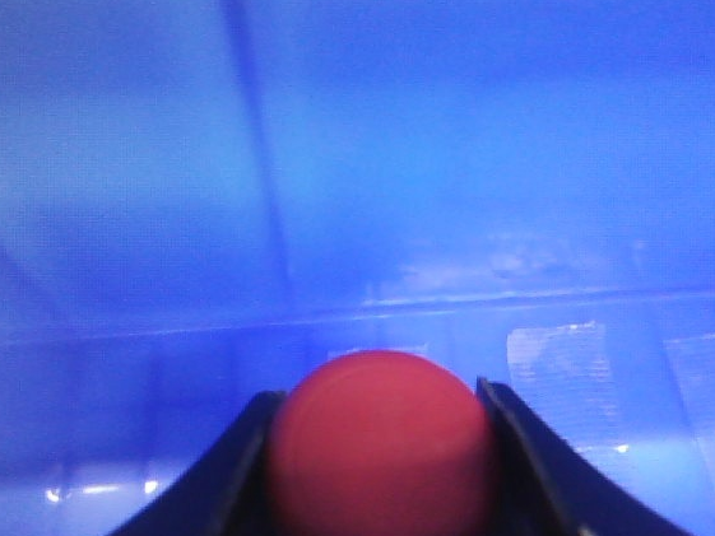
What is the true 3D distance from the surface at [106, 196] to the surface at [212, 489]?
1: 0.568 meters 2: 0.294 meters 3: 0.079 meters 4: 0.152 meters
3

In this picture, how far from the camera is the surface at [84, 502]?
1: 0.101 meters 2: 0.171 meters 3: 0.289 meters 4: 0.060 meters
2

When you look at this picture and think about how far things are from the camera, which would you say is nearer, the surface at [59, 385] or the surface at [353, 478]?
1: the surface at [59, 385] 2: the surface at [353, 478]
2

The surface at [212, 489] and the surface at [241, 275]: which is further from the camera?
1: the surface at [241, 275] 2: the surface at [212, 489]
1

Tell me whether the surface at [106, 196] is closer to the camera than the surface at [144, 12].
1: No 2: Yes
1

